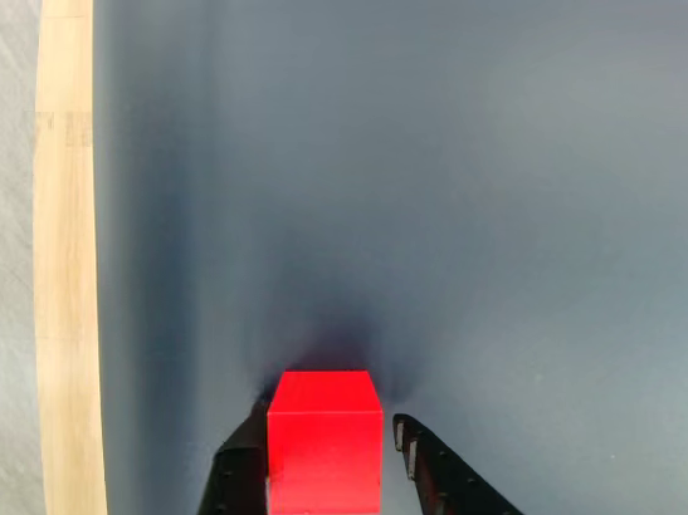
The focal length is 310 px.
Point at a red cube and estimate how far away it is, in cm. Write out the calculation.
Position in the image: (326, 440)
Edges: (267, 443), (382, 443)
Span in pixels = 382 − 267 = 115 px
Physical span ≈ 3.5 cm
Depth = focal length × physical span ÷ span in pixels = 310 × 3.5 ÷ 115 = 9.4 cm
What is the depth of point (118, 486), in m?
0.138
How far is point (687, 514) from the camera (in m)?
0.142
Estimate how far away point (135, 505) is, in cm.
13.9
